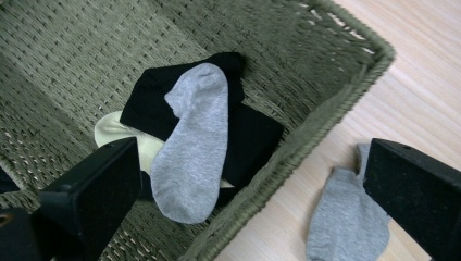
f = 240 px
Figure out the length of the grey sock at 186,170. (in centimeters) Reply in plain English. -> Physically, the grey sock at 186,170 is about 15.5 cm in length.
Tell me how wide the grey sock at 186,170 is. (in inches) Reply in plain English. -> The width of the grey sock at 186,170 is 2.1 in.
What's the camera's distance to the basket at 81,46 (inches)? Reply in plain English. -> The z-distance from the camera to the basket at 81,46 is 11.1 in.
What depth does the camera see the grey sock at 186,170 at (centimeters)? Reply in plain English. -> The estimated depth of the grey sock at 186,170 from the camera is 22.7 cm.
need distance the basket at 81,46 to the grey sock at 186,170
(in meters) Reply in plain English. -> The distance from the basket at 81,46 to the grey sock at 186,170 is 0.204 m.
